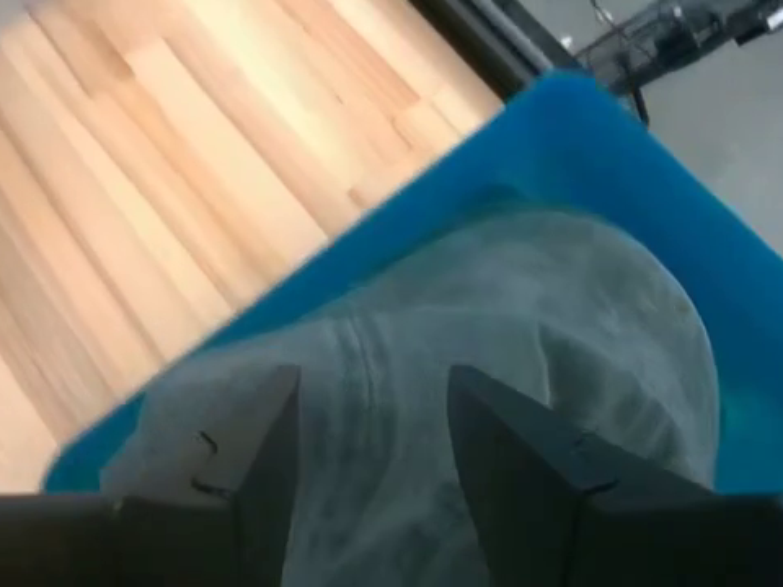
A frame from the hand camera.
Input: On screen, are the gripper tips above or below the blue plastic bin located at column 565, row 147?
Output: below
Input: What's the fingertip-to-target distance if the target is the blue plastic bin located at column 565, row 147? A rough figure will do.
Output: 19 cm
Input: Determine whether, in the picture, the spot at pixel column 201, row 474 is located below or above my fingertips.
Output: below
